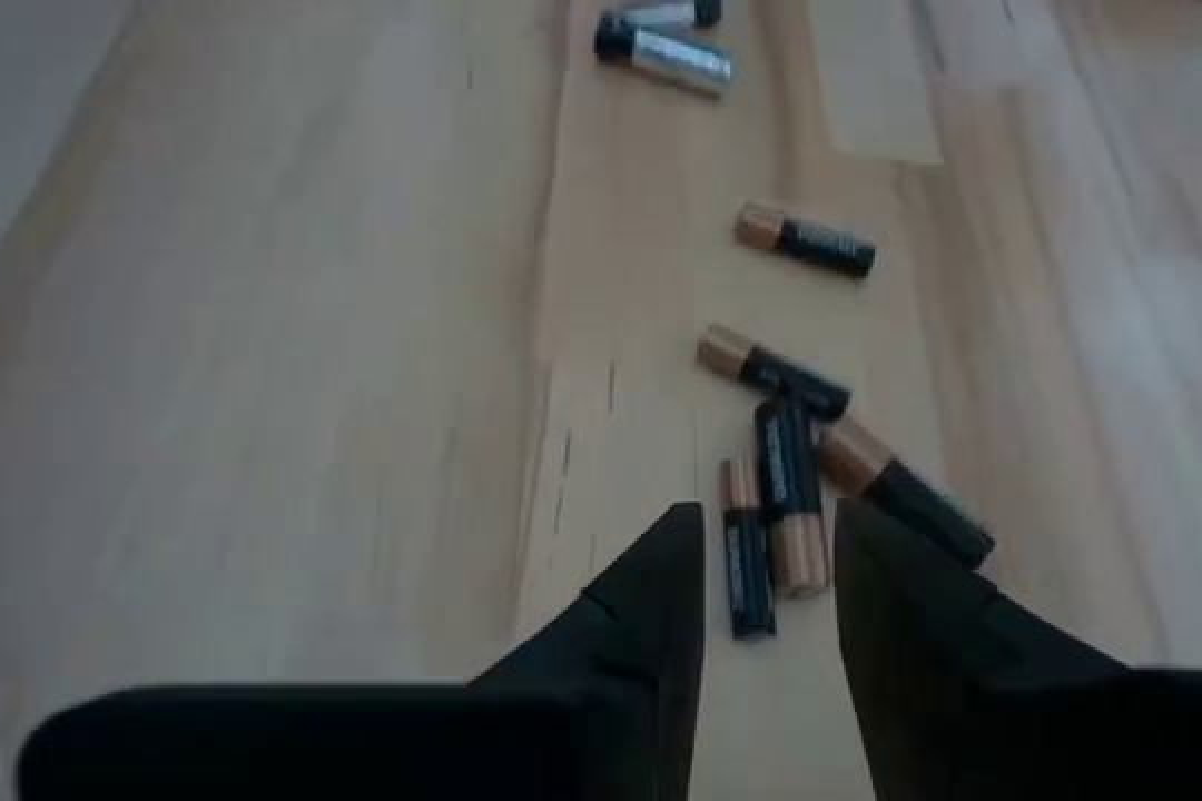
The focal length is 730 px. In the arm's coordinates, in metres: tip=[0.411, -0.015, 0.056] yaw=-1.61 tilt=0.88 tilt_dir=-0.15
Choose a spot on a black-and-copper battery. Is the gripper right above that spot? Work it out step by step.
Black-and-copper battery: at (749, 552)
Going straight down, the gripper lands at: (689, 622)
Error right in the picture ≈ 0.012 m
Error up in the picture ≈ 0.014 m
Picture right, in the arm's axes = (cos(yaw), sin(yaw)) = (cos(-1.61), sin(-1.61)) = (-0.039, -0.999)
Picture up, in the arm's axes = (-sin(yaw), cos(yaw)) = (0.999, -0.039)
Move = error right × picture right + error up × picture up = 0.012 × (-0.039, -0.999) + 0.014 × (0.999, -0.039) = (0.014, -0.013) m
New position = tip + move = (0.411, -0.015) + (0.014, -0.013) = (0.425, -0.028) m
Distance to move = √(0.014² + (-0.013)²) = 0.019 m
Lined up (within 0.02 m)? 0.019 < 0.02, so yes
